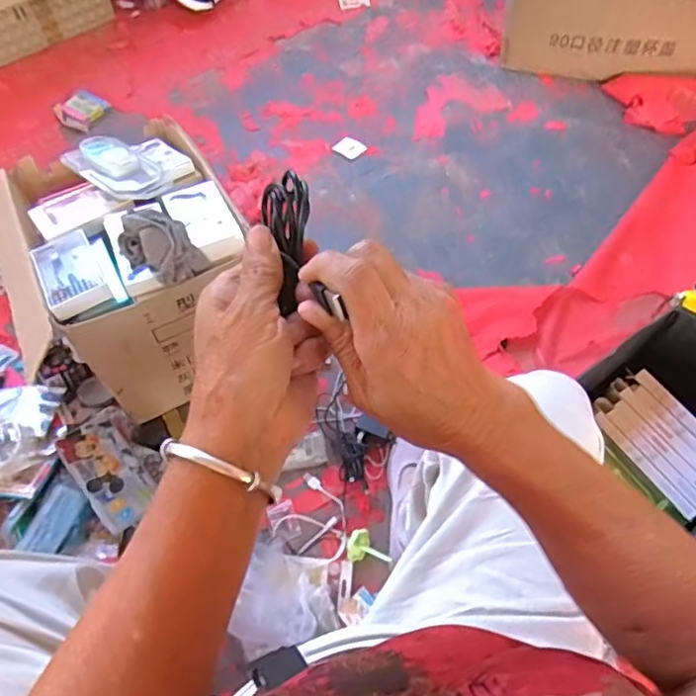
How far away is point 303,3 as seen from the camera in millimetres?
1629

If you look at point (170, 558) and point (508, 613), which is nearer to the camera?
point (170, 558)

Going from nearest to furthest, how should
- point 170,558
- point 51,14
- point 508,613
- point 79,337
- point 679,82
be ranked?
point 170,558, point 508,613, point 79,337, point 679,82, point 51,14

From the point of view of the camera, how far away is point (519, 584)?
45.1 centimetres

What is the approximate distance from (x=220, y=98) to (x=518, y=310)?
2.950ft

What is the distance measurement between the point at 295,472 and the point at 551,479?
690 millimetres

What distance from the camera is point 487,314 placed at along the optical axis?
1038 millimetres

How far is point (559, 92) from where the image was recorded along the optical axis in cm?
138.0

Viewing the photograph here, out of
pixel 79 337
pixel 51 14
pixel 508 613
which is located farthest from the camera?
pixel 51 14

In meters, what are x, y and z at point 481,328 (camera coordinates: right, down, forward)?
(0.237, -0.034, 1.028)

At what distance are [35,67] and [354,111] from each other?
0.859 m

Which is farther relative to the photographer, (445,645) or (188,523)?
(445,645)

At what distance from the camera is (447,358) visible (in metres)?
0.265

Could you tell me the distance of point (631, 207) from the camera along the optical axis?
1.177m

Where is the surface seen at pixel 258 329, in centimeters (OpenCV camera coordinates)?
(-4.1, -0.8, 26.4)

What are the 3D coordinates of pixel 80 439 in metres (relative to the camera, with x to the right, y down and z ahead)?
(-0.411, 0.141, 0.893)

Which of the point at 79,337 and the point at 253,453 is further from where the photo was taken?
the point at 79,337

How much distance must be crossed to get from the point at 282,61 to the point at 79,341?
3.366 feet

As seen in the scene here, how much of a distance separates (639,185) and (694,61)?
38.3 centimetres

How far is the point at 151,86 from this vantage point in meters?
1.460

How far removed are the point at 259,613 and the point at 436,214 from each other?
843mm

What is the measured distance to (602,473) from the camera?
1.026 ft

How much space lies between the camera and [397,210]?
48.50 inches
